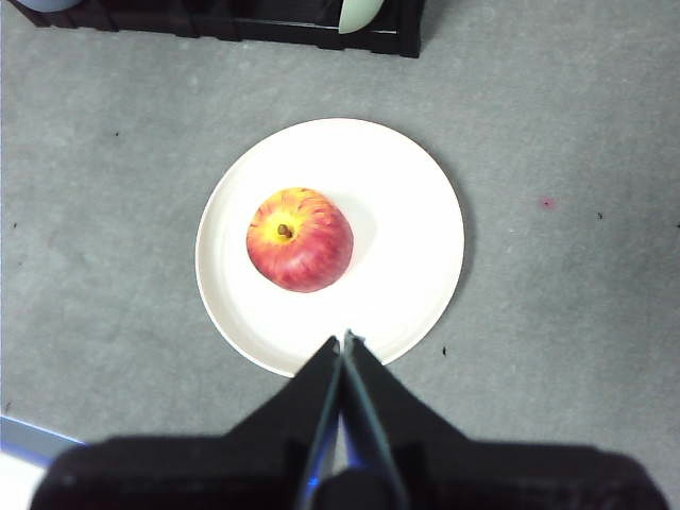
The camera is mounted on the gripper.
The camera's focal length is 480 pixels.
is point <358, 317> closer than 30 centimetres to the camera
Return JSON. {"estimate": false}
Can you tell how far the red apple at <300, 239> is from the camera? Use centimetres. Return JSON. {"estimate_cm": 31.2}
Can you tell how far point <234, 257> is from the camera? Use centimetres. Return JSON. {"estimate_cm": 37.9}
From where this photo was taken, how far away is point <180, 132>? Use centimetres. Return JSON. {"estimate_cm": 43.6}
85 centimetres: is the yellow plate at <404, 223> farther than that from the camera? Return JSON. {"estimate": false}
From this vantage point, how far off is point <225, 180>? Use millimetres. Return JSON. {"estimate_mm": 383}
